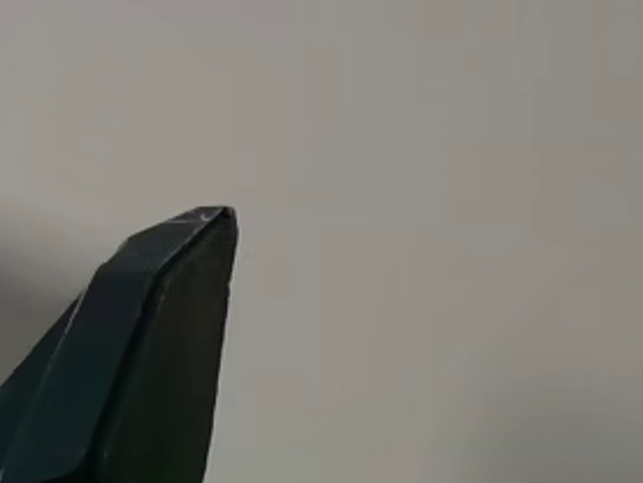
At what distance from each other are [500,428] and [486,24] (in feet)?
0.450

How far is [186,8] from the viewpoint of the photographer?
0.332 m

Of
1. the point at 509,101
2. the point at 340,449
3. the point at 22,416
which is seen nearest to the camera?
the point at 22,416

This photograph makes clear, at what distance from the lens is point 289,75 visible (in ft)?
0.993

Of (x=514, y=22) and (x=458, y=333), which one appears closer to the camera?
(x=458, y=333)

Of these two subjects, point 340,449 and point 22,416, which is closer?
point 22,416

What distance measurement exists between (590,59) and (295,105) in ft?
0.310

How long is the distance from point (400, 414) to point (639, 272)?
7.3 cm

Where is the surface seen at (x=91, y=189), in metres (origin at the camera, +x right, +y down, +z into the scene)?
(-0.071, -0.017, 0.297)

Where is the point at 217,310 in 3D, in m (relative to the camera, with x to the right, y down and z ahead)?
(-0.012, 0.008, 0.114)

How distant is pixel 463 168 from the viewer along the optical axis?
266 mm

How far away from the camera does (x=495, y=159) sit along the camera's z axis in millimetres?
265

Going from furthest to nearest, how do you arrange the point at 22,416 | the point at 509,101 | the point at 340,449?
the point at 509,101
the point at 340,449
the point at 22,416

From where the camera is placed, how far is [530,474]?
215 millimetres

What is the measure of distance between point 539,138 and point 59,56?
0.175 m

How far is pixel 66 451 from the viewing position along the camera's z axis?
0.258 ft

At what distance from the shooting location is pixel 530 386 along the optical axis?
226 mm

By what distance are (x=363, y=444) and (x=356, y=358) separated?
2.3 cm

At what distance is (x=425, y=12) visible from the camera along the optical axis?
0.303 meters

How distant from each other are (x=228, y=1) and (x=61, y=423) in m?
0.267

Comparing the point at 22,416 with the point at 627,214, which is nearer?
the point at 22,416

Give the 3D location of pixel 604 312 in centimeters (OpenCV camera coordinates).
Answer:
(7.3, 1.8, 23.1)

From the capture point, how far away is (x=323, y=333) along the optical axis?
24.9cm
